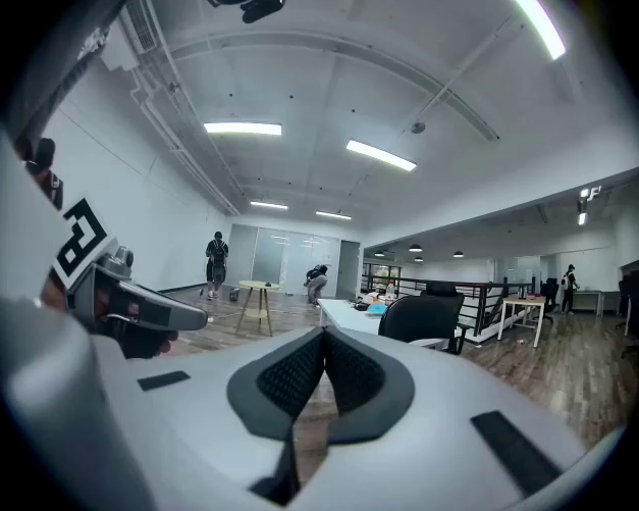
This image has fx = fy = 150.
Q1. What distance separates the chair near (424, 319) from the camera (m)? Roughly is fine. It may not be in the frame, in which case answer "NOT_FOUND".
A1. 0.6 metres

